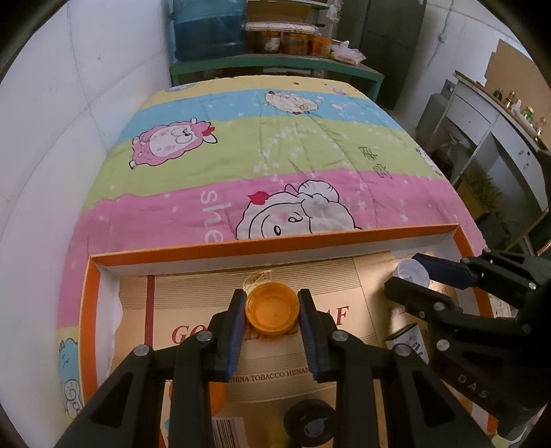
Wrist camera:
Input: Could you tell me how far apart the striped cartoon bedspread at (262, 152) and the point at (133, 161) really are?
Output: Estimated: 15.6 cm.
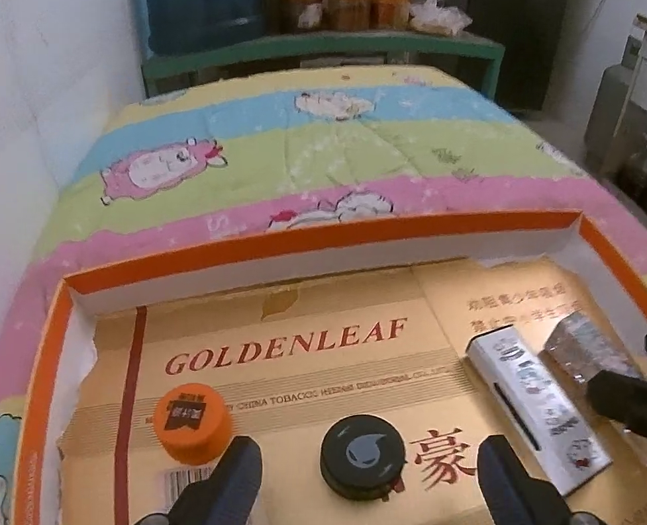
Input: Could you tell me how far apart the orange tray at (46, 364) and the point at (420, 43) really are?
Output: Estimated: 90.9 cm.
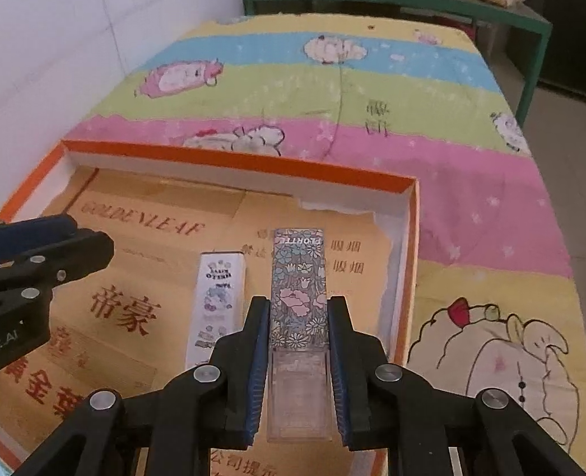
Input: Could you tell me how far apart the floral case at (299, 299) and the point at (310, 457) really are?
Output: Estimated: 7.9 cm.
